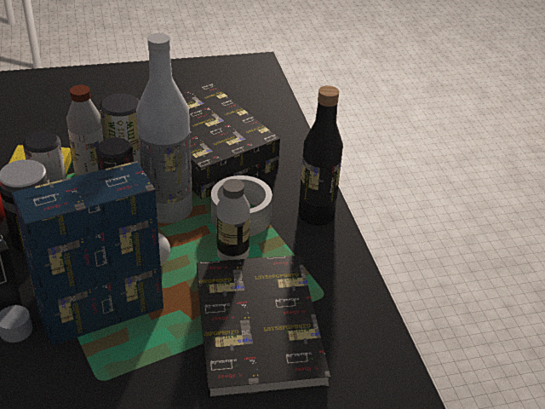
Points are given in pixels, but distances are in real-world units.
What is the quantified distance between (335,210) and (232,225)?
8.04 inches

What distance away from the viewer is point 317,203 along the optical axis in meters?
1.201

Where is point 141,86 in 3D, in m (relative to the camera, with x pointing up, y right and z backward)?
(0.233, -0.258, -1.533)

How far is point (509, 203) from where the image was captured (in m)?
2.344

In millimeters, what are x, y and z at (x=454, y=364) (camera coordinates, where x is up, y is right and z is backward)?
(-387, 440, -1852)

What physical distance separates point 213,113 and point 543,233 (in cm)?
128.7

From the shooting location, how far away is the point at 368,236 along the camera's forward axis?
220.0 cm

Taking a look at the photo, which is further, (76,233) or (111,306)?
(111,306)

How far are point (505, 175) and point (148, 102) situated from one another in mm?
1640

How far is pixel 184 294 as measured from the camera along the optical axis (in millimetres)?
1103

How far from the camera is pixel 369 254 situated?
1.183 m

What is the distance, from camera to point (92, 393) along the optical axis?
38.10 inches

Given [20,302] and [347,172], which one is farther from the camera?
[347,172]

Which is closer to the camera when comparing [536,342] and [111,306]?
[111,306]

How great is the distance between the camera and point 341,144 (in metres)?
1.157

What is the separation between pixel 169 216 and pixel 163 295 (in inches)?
6.18

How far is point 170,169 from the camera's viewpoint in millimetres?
1155
